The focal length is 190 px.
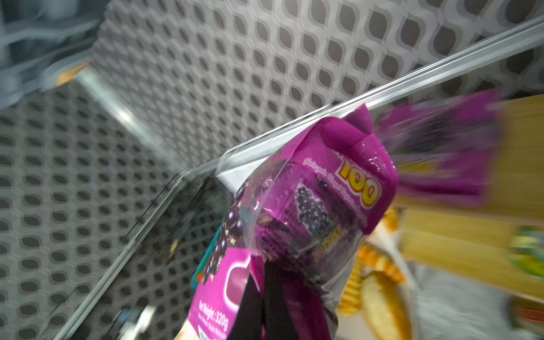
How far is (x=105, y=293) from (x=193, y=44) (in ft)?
2.715

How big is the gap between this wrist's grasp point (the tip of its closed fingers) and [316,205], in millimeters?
42

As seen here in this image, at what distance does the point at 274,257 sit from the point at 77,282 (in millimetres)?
857

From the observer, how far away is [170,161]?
91.6 cm

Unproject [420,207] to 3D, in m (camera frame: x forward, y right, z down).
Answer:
(0.265, 0.220, 0.055)

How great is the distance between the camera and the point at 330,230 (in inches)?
3.78

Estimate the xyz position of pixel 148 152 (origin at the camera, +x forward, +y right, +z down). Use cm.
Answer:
(85.5, -51.0, -5.1)

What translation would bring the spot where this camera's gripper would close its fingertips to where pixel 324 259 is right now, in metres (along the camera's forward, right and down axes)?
(0.000, 0.032, -0.006)

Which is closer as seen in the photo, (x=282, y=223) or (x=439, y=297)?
(x=282, y=223)

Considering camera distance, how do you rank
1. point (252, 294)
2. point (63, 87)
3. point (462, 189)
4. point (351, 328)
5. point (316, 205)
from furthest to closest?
point (63, 87) > point (351, 328) > point (462, 189) > point (316, 205) > point (252, 294)

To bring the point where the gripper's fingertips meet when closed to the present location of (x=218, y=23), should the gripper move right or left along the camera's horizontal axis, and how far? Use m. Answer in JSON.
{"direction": "left", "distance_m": 0.106}

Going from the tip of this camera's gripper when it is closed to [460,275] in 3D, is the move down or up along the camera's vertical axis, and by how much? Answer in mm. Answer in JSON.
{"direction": "down", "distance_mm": 125}

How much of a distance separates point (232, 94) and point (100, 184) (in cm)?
59.1

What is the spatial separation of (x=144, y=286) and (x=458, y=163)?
985 millimetres

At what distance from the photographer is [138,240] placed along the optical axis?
74.9 centimetres

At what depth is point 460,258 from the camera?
330 millimetres

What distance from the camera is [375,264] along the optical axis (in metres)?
0.520

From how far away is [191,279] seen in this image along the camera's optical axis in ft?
2.929

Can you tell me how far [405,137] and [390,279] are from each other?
0.386 meters

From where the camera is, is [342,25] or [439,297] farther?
[439,297]

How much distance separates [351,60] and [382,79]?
77 mm

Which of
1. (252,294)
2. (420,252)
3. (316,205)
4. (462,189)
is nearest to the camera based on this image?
(252,294)

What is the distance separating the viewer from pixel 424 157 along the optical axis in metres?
0.248

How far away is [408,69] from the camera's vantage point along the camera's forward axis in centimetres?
37.6

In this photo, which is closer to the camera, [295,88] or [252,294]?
[252,294]

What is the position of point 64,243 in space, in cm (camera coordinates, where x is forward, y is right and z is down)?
(60.9, -63.6, 23.6)

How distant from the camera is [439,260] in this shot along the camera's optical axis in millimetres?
345
